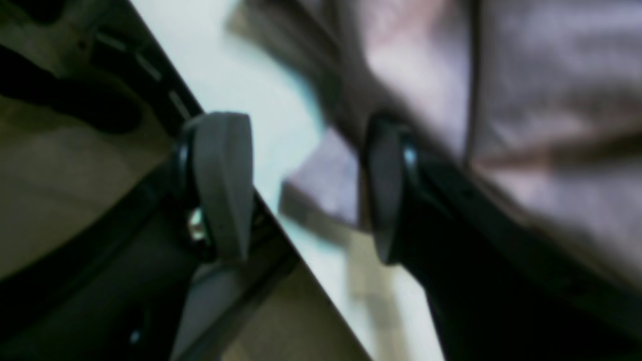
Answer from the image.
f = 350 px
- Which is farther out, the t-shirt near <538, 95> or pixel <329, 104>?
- pixel <329, 104>
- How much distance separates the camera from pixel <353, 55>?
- 10 centimetres
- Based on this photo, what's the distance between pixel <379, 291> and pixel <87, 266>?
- 10 centimetres
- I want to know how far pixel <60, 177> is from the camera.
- 103 centimetres
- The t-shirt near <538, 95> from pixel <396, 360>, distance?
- 10 centimetres
